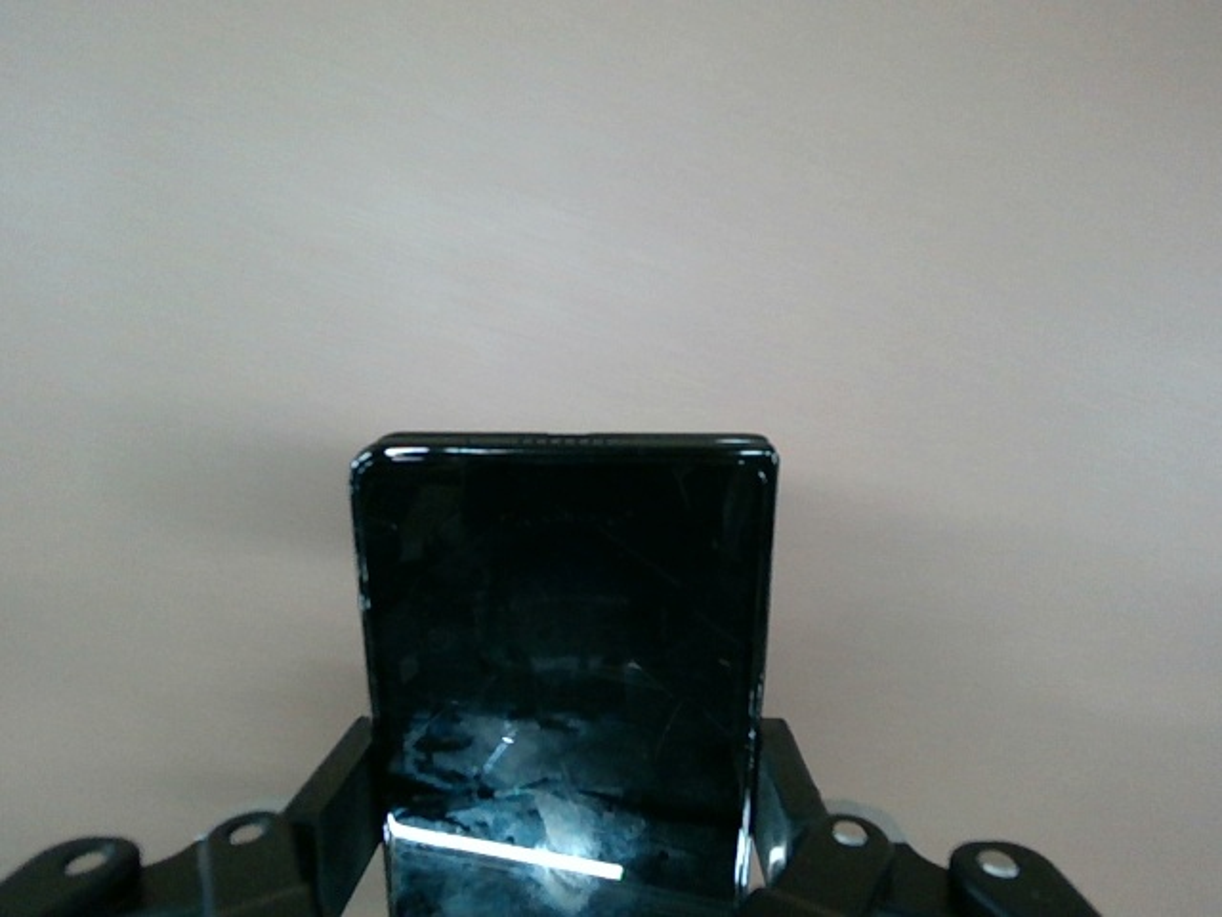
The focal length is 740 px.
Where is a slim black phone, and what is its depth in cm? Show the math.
Position in the image: (566, 587)
Opposite edges: (369, 675), (762, 675)
Size in the image = 762 - 369 = 393 px
Physical size ≈ 7.5 cm
Depth = focal length * physical size / size in the image = 740 * 7.5 / 393 = 14.1 cm
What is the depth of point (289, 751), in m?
0.23
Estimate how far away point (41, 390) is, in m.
0.21
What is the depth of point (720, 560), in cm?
13.7
